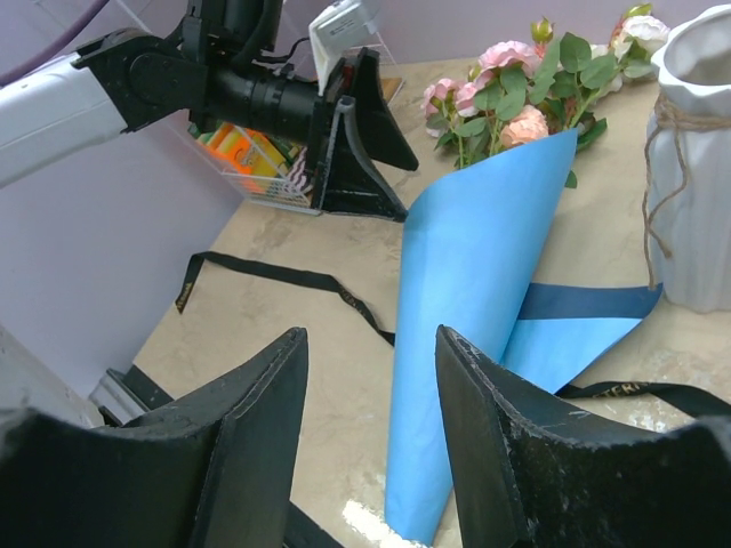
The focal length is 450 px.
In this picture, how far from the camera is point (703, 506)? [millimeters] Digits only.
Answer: 33
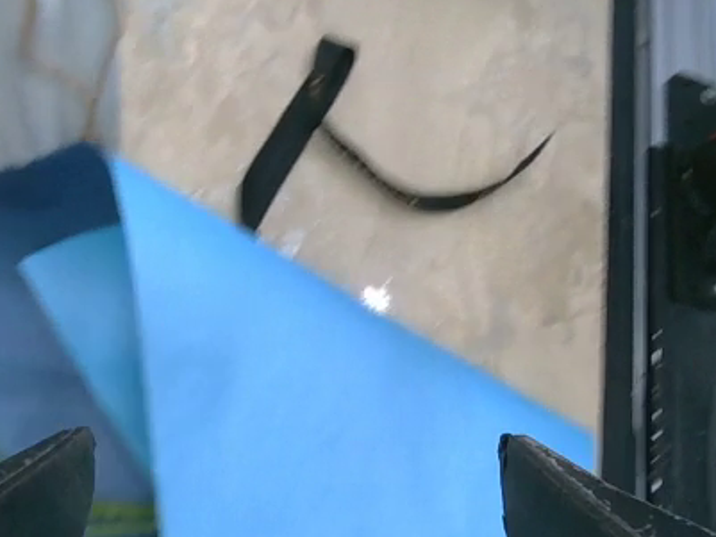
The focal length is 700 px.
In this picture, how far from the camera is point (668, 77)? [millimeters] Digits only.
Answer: 596
